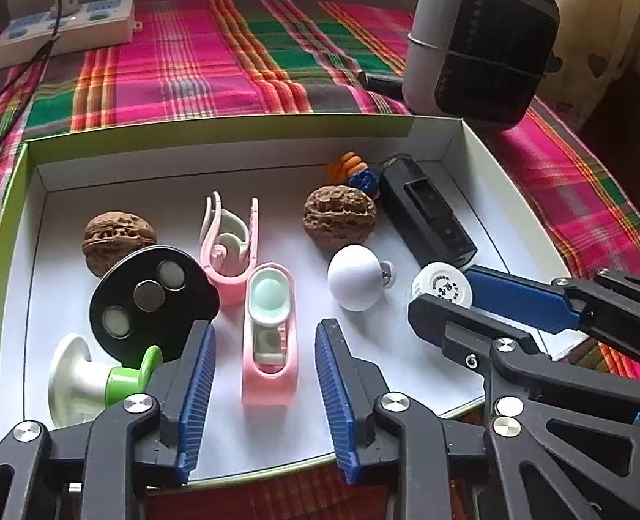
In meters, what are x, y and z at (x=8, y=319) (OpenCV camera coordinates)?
(-0.112, 0.025, 0.102)

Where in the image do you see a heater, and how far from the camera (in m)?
(479, 40), 0.203 m

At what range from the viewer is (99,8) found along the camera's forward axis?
249 mm

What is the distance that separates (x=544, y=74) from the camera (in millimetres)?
230

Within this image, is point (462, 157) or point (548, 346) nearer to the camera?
point (548, 346)

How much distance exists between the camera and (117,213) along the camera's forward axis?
0.131 metres

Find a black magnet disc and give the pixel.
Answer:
[152, 309]

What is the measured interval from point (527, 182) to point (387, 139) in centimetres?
13.2

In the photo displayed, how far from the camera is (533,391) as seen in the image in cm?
9.2

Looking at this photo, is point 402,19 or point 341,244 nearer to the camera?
point 341,244

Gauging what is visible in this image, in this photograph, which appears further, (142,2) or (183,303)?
(142,2)

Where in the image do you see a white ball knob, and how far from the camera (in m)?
(355, 278), 0.144 m

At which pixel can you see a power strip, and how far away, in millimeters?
(32, 43), 213 millimeters

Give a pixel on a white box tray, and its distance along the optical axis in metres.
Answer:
[18, 263], 0.115 metres

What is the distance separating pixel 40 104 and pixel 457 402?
30.6cm

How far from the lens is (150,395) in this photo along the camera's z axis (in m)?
0.080

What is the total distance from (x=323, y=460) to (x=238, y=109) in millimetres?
206

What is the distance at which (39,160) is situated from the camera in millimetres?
137

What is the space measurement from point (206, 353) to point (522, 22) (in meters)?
0.272

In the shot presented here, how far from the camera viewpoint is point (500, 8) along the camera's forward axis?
7.29 inches

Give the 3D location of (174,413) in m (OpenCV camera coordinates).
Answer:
(-0.031, 0.035, 0.075)

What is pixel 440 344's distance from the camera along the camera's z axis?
14.1cm

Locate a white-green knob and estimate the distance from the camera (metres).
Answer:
[87,379], 0.091 metres
